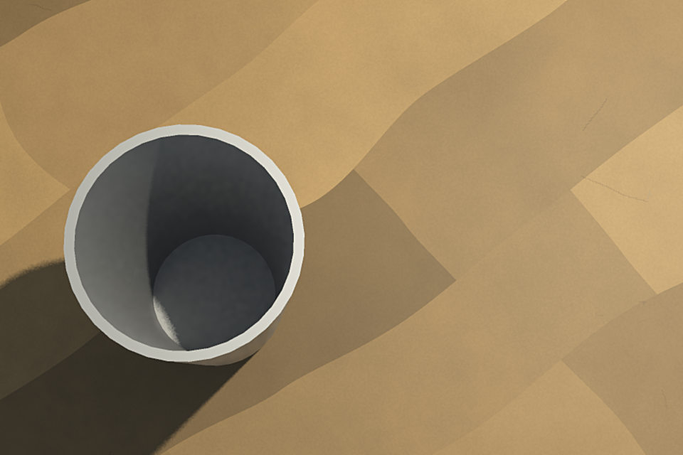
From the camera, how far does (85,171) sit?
2.072 feet

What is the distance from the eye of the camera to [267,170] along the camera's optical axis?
517mm

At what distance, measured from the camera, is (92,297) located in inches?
20.39

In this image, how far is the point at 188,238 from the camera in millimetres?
621

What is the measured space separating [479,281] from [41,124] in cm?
16.3

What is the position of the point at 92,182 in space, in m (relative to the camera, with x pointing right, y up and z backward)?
(-0.071, 0.013, -0.517)

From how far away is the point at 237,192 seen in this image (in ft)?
1.854

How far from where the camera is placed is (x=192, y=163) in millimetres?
546

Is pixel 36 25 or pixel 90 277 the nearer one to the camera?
pixel 90 277

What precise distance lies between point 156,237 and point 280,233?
0.199 ft

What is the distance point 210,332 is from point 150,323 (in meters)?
0.028

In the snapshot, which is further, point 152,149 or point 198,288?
point 198,288

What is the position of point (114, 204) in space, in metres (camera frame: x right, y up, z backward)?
(-0.068, 0.007, -0.543)

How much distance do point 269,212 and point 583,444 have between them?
0.142 meters

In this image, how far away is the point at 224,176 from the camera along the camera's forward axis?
554 mm

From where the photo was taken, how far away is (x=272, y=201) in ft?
1.774

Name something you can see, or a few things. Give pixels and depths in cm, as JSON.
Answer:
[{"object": "cup", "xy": [185, 245], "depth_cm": 62.2}]

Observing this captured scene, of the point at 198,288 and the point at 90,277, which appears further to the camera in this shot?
the point at 198,288
